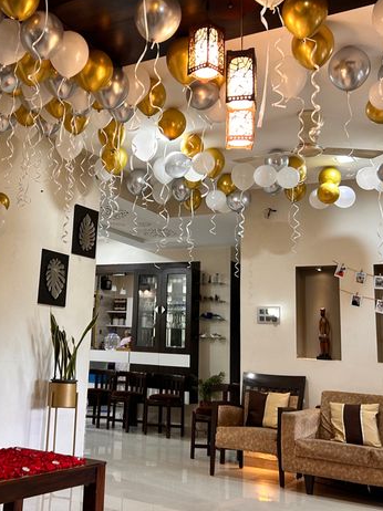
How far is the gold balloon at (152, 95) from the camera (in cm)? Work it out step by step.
Endpoints: (159, 79), (143, 114)
Real span ≈ 28.7 cm
Apparent span = sqrt((159 - 143)^2 + (114 - 79)^2) = 38 px
Focal length ≈ 600 px
Distance = focal length * real span / apparent span = 600 * 28.7 / 38 = 453.2 cm
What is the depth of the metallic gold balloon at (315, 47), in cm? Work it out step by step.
Endpoints: (293, 56), (334, 39)
Real span ≈ 26.1 cm
Apparent span = sqrt((334 - 293)^2 + (56 - 39)^2) = 44 px
Distance = focal length * real span / apparent span = 600 * 26.1 / 44 = 355.9 cm
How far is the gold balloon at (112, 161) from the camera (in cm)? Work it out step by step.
Endpoints: (114, 148), (114, 175)
Real span ≈ 22.7 cm
Apparent span = 175 - 148 = 27 px
Distance = focal length * real span / apparent span = 600 * 22.7 / 27 = 504.4 cm
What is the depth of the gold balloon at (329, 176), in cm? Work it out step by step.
Endpoints: (318, 175), (341, 175)
Real span ≈ 23.4 cm
Apparent span = 341 - 318 = 23 px
Distance = focal length * real span / apparent span = 600 * 23.4 / 23 = 610.4 cm
